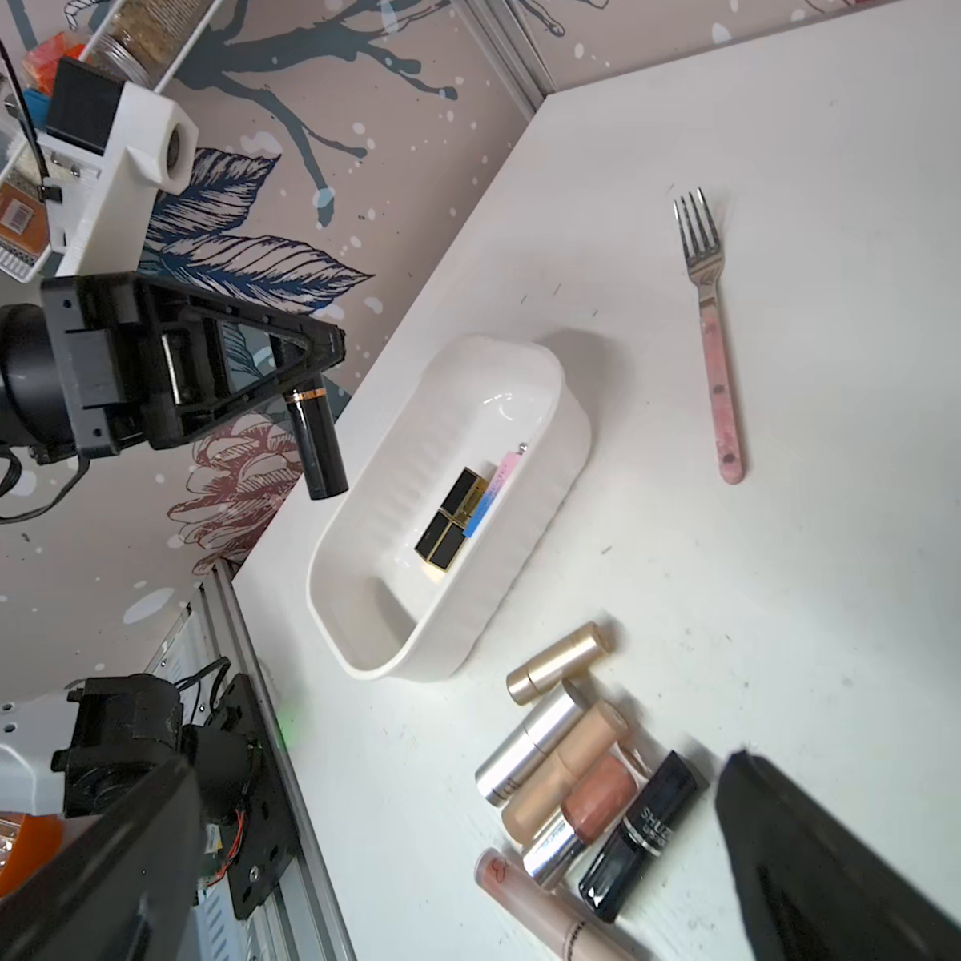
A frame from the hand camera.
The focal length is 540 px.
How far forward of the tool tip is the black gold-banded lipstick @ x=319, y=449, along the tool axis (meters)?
approx. 0.171 m

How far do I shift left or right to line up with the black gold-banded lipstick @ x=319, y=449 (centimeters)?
6.9 cm to the left

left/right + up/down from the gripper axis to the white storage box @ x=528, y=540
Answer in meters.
0.044 m to the right, then 0.111 m down

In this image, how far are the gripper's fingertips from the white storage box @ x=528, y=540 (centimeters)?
approx. 27.3 cm

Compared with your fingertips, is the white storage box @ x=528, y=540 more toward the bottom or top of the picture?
top

